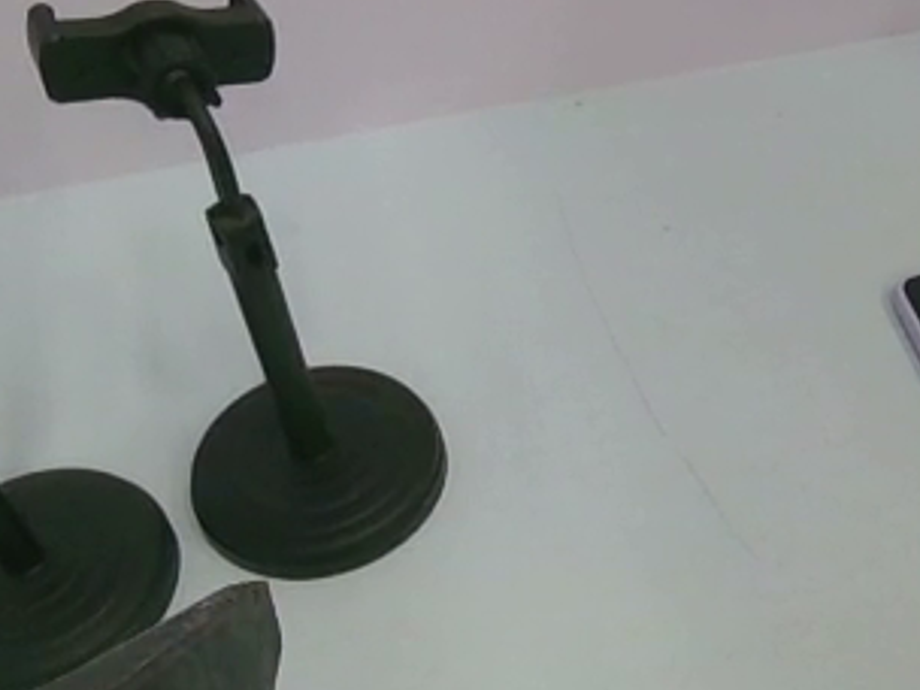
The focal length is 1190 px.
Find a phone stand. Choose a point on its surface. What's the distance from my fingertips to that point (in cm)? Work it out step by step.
Where the fingertips would meet: pixel (622, 574), depth ≈ 14.9 cm
Phone stand: pixel (319, 470), depth ≈ 51.3 cm
Ahead = object depth − fingertip depth = 51.3 − 14.9 = 36.4 cm
Right of the fingertips ≈ -13.6 cm
Down from the fingertips ≈ -0.2 cm
Total distance = √(ahead² + right² + down²) = √(36.4² + (-13.6)² + (-0.2)²) = 38.9 cm
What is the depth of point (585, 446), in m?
0.543
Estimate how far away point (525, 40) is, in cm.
68.6
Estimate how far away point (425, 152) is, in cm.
68.4
